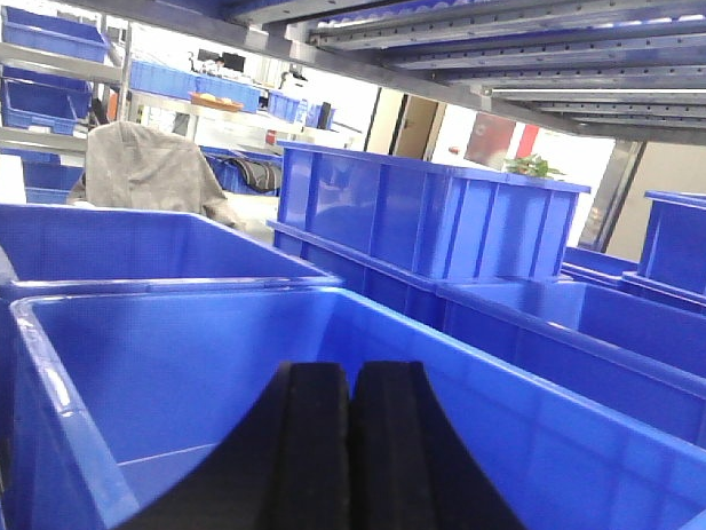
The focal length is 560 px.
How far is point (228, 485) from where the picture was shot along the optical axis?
79 mm

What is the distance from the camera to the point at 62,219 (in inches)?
32.44

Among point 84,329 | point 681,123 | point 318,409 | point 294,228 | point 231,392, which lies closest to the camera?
point 318,409

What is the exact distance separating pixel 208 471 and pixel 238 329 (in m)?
0.47

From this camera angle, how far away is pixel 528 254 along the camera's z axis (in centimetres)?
88.6

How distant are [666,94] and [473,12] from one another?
436 mm

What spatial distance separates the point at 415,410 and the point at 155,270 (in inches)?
35.24

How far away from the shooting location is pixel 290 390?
103mm

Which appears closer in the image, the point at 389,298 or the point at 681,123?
the point at 389,298

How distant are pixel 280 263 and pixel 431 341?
10.68 inches

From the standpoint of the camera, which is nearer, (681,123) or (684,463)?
(684,463)

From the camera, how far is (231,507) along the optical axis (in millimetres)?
74

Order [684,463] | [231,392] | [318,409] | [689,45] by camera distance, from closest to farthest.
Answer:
[318,409], [684,463], [231,392], [689,45]

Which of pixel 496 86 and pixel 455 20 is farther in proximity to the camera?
pixel 496 86

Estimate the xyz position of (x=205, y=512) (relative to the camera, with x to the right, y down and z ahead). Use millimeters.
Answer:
(-18, 31, 72)

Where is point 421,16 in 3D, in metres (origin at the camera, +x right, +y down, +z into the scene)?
(0.096, -0.346, 0.776)

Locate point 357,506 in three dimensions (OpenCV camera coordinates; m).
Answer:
(0.001, 0.033, 0.080)

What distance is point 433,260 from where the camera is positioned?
30.20 inches

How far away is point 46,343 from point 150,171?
170.1 centimetres

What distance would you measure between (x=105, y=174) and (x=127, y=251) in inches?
38.93

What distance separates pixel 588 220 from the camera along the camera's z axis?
146.8 cm

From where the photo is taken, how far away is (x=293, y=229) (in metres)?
1.00

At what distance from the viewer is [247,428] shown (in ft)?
0.31
